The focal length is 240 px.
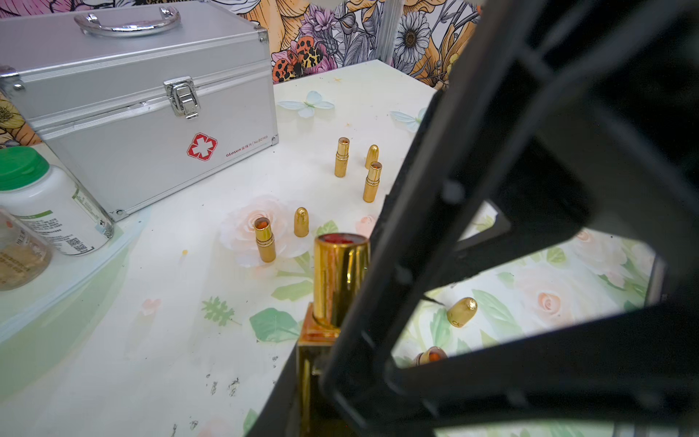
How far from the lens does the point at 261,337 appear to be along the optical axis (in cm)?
24.2

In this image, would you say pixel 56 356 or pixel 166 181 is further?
pixel 166 181

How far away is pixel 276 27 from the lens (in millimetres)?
550

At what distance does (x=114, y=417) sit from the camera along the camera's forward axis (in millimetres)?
196

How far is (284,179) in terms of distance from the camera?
386 millimetres

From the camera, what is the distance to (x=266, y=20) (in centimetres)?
53.0

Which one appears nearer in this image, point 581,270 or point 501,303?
point 501,303

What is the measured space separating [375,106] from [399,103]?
0.063m

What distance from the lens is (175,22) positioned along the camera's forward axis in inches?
11.33

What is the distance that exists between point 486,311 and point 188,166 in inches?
16.28

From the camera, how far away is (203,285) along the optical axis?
0.270m

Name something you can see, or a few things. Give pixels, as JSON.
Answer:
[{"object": "lipstick", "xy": [339, 279]}]

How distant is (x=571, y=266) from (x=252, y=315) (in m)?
0.411

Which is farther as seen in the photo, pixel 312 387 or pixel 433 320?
pixel 433 320

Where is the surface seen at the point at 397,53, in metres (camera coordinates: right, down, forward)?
(0.176, -0.468, 0.780)

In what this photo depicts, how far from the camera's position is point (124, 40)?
251 mm

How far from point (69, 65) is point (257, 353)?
0.952ft

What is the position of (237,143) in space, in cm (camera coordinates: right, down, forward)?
(-16.0, -9.7, 37.7)
